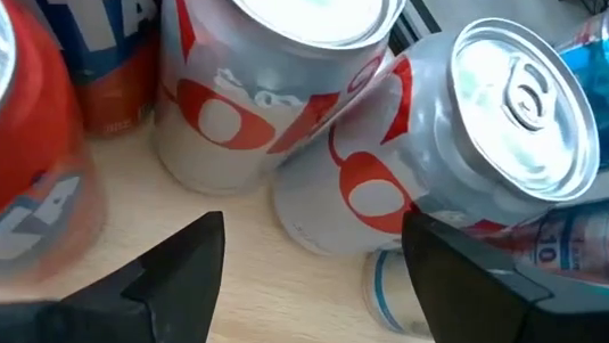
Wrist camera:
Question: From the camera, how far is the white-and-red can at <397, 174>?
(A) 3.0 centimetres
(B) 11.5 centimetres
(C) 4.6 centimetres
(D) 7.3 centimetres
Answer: B

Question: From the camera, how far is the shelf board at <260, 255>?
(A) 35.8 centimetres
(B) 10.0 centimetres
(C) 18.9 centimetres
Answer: C

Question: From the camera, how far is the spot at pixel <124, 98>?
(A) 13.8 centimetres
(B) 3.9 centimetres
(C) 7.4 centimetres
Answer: A

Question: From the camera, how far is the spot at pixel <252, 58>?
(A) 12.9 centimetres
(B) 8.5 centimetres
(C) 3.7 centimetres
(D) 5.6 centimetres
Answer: B

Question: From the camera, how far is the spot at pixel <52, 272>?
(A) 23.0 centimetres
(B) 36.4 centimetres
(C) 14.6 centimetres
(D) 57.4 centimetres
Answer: C

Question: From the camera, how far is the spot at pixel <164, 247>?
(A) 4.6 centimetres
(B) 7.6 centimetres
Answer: B

